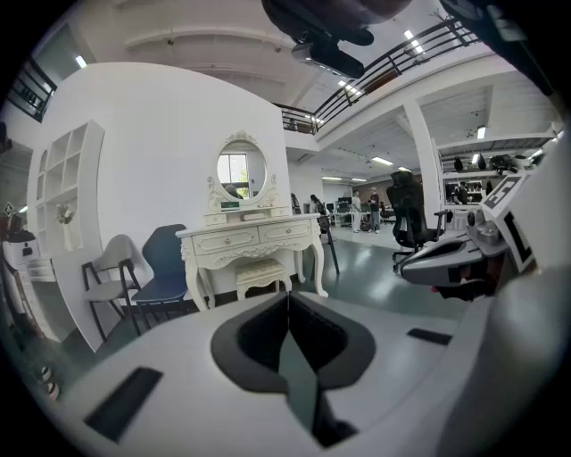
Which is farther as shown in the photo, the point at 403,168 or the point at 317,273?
the point at 403,168

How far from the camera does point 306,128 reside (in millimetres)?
2999

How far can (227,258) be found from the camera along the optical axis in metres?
0.731

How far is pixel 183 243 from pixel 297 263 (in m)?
1.018

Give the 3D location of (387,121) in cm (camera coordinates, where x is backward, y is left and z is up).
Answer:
(-183.6, -205.7, 210.3)

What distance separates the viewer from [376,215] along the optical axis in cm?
404.7

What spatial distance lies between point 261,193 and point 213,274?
0.839 meters

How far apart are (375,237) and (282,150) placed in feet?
10.125

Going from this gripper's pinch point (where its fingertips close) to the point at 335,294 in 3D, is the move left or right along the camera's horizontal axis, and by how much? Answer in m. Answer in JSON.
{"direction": "right", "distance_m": 0.461}

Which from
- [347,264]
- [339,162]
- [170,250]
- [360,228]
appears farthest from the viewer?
[360,228]

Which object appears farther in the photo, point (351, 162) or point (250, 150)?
point (351, 162)

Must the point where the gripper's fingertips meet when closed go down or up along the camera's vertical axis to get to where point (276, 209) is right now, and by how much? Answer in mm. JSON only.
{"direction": "up", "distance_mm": 207}

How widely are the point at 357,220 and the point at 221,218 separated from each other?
15.250 ft

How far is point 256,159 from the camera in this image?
112.5 cm

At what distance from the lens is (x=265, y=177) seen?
1171 mm

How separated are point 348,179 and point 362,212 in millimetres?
1572

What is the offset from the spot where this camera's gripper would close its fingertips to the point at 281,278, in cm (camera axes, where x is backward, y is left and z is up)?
(-76.6, 2.6, -29.1)

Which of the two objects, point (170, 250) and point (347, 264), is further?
point (347, 264)

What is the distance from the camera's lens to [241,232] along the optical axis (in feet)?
2.524

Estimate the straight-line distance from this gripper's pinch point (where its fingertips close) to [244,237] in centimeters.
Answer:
71.3

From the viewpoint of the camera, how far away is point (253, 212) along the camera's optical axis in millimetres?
1022

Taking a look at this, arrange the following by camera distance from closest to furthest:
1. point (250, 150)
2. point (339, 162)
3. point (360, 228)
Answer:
point (250, 150) → point (339, 162) → point (360, 228)

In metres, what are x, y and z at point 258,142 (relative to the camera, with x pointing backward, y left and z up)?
(-1.101, 0.237, 0.786)

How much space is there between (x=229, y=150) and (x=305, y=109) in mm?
3561

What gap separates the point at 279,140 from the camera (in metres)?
1.195

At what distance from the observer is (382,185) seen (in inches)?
189.69

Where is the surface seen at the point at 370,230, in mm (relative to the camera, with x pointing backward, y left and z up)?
(-4133, -2979, -113)
